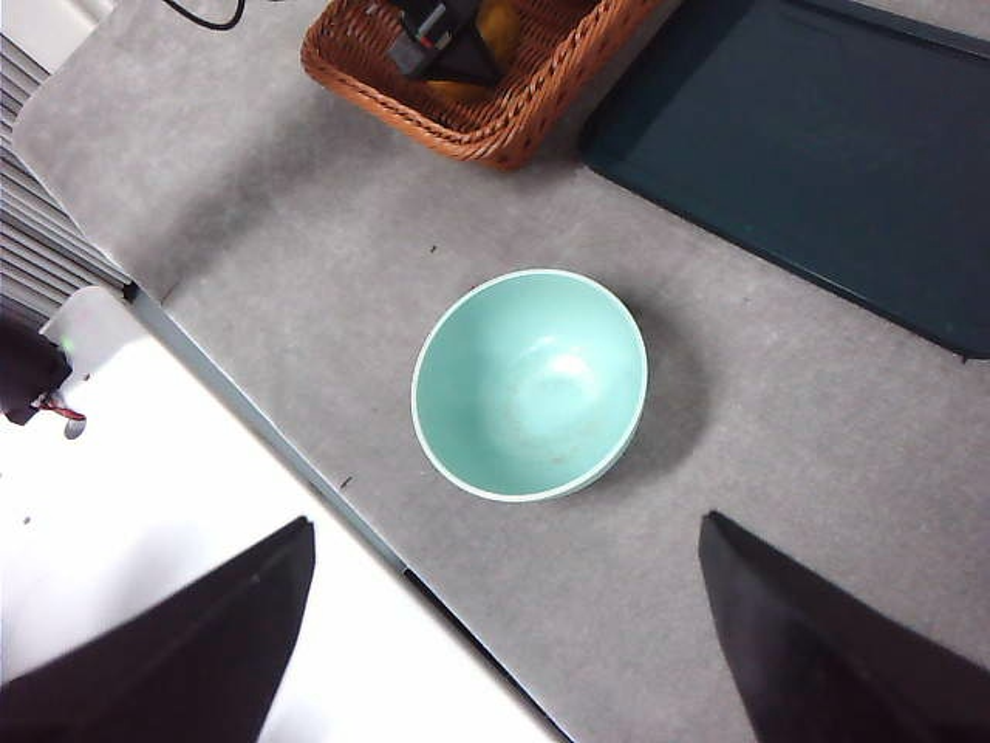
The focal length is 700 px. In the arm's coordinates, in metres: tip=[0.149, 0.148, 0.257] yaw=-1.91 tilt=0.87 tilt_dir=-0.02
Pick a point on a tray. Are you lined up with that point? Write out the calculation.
Tray: at (803, 140)
Where the gripper would land, going straight down: (686, 641)
Error right in the picture ≈ 0.093 m
Error up in the picture ≈ 0.259 m
Picture right, in the arm's axes = (cos(yaw), sin(yaw)) = (cos(-1.91), sin(-1.91)) = (-0.333, -0.943)
Picture up, in the arm's axes = (-sin(yaw), cos(yaw)) = (0.943, -0.333)
Move = error right × picture right + error up × picture up = 0.093 × (-0.333, -0.943) + 0.259 × (0.943, -0.333) = (0.213, -0.174) m
New position = tip + move = (0.149, 0.148) + (0.213, -0.174) = (0.362, -0.026) m
Distance to move = √(0.213² + (-0.174)²) = 0.275 m
Lined up (within 0.02 m)? 0.275 ≥ 0.02, so no
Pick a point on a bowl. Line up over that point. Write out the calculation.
Bowl: at (531, 384)
Where the gripper would land, going straight down: (686, 641)
Error right in the picture ≈ -0.070 m
Error up in the picture ≈ 0.134 m
Picture right, in the arm's axes = (cos(yaw), sin(yaw)) = (cos(-1.91), sin(-1.91)) = (-0.333, -0.943)
Picture up, in the arm's axes = (-sin(yaw), cos(yaw)) = (0.943, -0.333)
Move = error right × picture right + error up × picture up = -0.070 × (-0.333, -0.943) + 0.134 × (0.943, -0.333) = (0.150, 0.021) m
New position = tip + move = (0.149, 0.148) + (0.150, 0.021) = (0.299, 0.169) m
Distance to move = √(0.150² + 0.021²) = 0.151 m
Lined up already (within 0.02 m)? 0.151 ≥ 0.02, so no
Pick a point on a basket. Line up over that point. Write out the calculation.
Basket: at (523, 127)
Where the gripper would land, going straight down: (686, 641)
Error right in the picture ≈ -0.053 m
Error up in the picture ≈ 0.264 m
Picture right, in the arm's axes = (cos(yaw), sin(yaw)) = (cos(-1.91), sin(-1.91)) = (-0.333, -0.943)
Picture up, in the arm's axes = (-sin(yaw), cos(yaw)) = (0.943, -0.333)
Move = error right × picture right + error up × picture up = -0.053 × (-0.333, -0.943) + 0.264 × (0.943, -0.333) = (0.267, -0.038) m
New position = tip + move = (0.149, 0.148) + (0.267, -0.038) = (0.416, 0.110) m
Distance to move = √(0.267² + (-0.038)²) = 0.270 m
Lined up already (within 0.02 m)? 0.270 ≥ 0.02, so no
